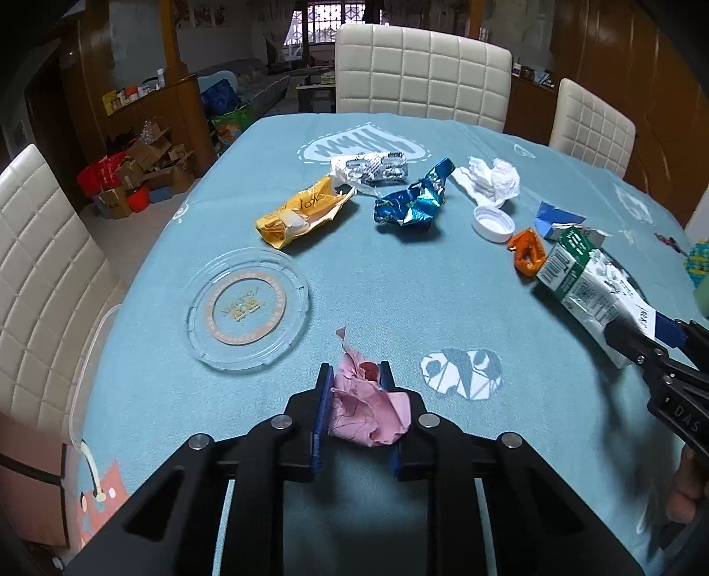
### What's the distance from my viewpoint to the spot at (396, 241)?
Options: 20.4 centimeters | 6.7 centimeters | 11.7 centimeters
20.4 centimeters

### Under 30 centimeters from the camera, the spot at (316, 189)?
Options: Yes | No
Yes

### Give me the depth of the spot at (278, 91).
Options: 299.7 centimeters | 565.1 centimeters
299.7 centimeters

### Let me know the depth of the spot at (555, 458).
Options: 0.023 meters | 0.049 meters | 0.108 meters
0.108 meters

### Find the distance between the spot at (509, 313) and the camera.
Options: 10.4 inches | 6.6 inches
6.6 inches

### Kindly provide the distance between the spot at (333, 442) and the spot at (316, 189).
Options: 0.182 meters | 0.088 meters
0.182 meters

